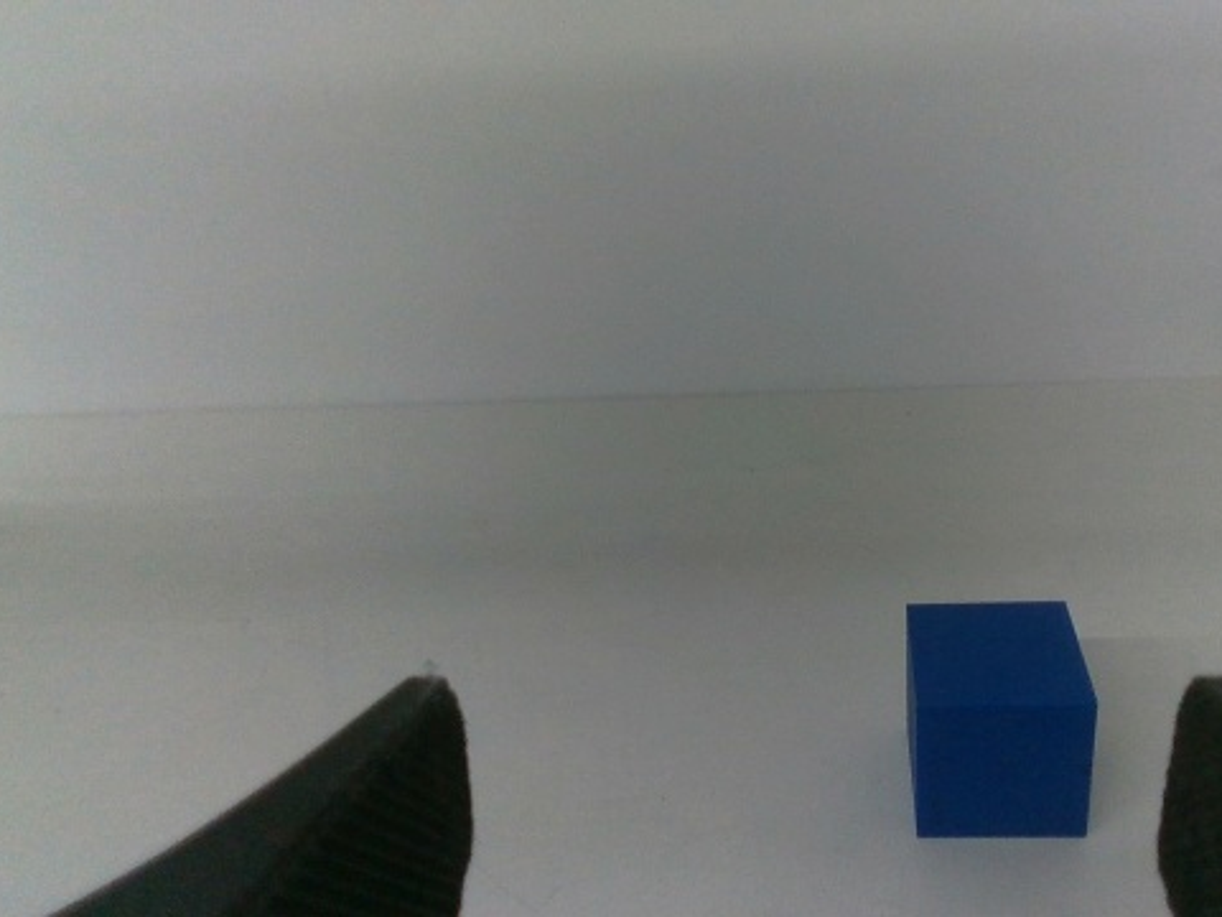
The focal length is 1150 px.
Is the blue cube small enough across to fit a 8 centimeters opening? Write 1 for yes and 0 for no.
1

